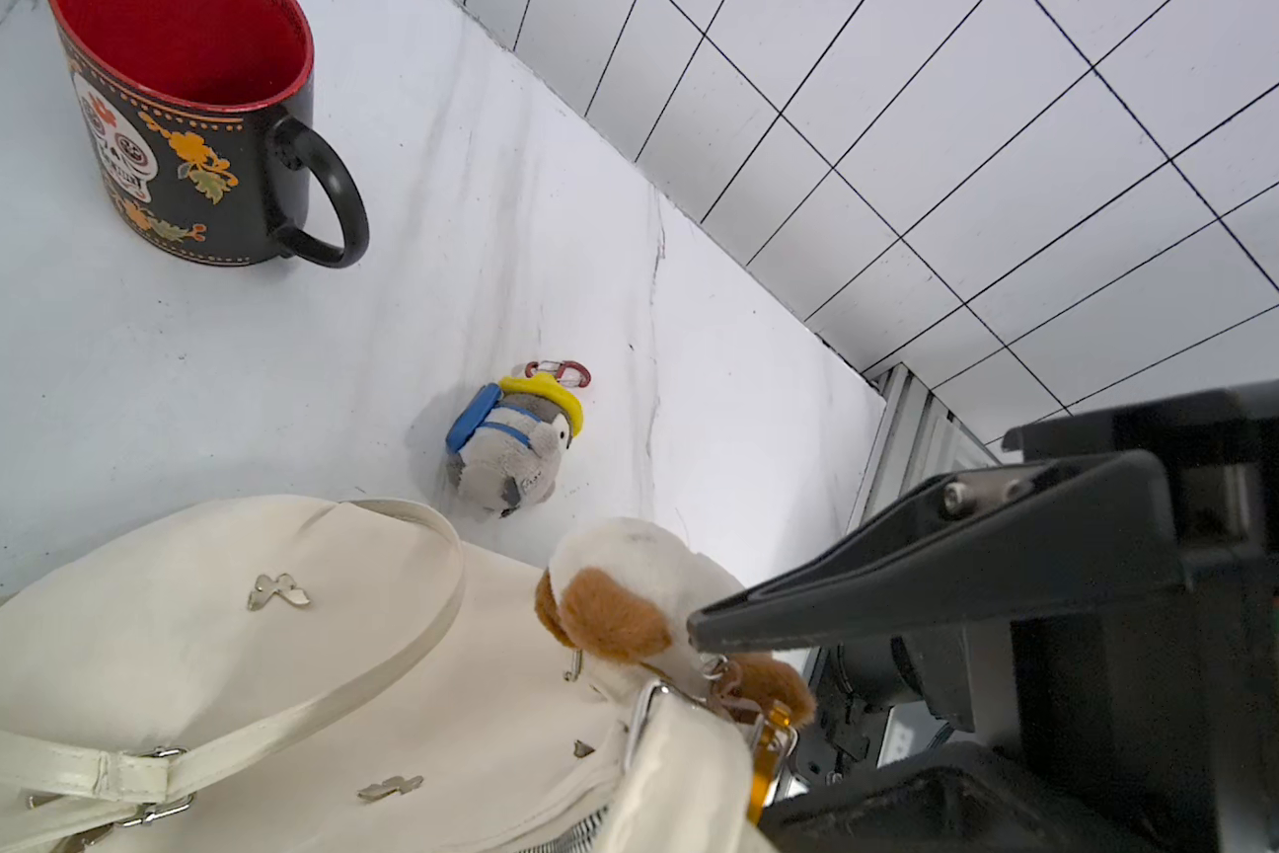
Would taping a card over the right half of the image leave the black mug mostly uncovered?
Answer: yes
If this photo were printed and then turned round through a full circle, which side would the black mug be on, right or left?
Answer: left
